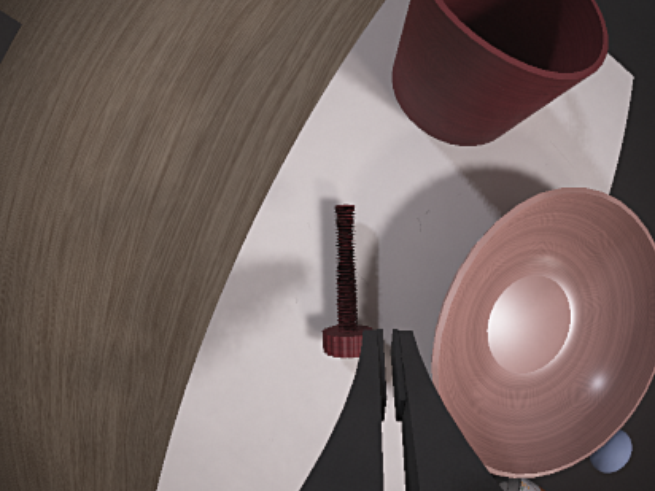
wrist cam: pixel x=638, y=131 above or below the jaws' center line, how far
I need it in m. Number only. Count up as positive.

0.092

In image terms, is the ball left of the end effector? Write 1 for yes and 0 for no.

0

Tell me whether the mug or the bowl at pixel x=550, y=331 is closer to the end effector's fingertips.

bowl

How far into the scene is the ball, counting from the camera, in m? Number only.

0.181

Does the extended centerline of the gripper come within 0.02 meters of the bolt? Write 1 for yes and 0 for no.

0

What is the depth value of the bolt, in m? Number only.

0.179

If we only count the gripper's forward direction, how far is pixel x=619, y=83 from the fingertips, in m? Number only.

0.153

Along the approach axis only, how far from the fingertips to pixel x=638, y=131, in m? Number only.

0.138

